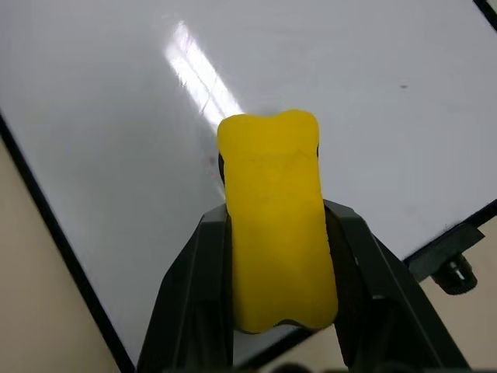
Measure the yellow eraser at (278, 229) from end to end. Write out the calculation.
Real size ≈ 5.8 cm
Edges: (267, 115), (287, 320)
Apparent size = √((287 − 267)² + (320 − 115)²) = 206 px
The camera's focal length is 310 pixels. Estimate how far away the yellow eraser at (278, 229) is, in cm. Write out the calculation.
Distance from the camera = focal length × real size ÷ apparent size = 310 × 5.8 ÷ 206 = 8.7 cm
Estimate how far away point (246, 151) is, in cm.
8.9
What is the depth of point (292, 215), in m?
0.082
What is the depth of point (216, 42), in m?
0.125
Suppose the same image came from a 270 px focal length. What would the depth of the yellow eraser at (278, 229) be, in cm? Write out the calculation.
Distance from the camera = focal length × real size ÷ apparent size = 270 × 5.8 ÷ 206 = 7.6 cm
